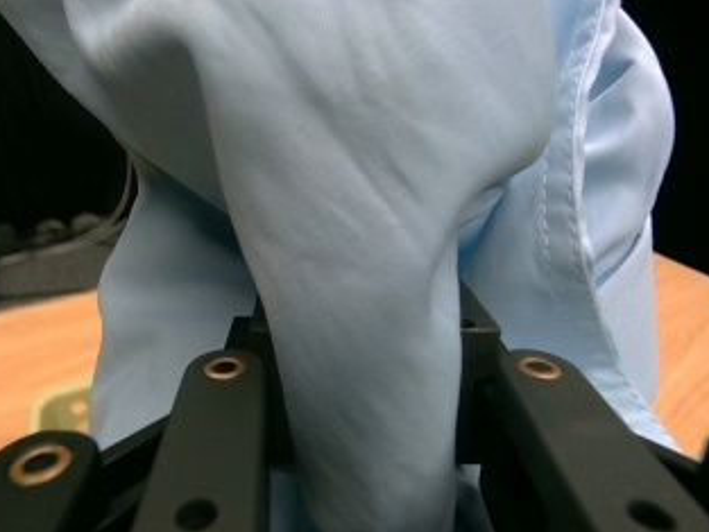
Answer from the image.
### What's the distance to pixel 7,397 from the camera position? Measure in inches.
about 14.2 in

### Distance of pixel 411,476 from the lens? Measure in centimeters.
about 7.4 cm

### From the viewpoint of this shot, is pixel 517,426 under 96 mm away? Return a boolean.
true

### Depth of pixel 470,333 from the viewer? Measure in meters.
about 0.081 m

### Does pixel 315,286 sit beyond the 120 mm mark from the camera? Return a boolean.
false

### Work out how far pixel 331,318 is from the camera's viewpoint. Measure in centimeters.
about 6.8 cm

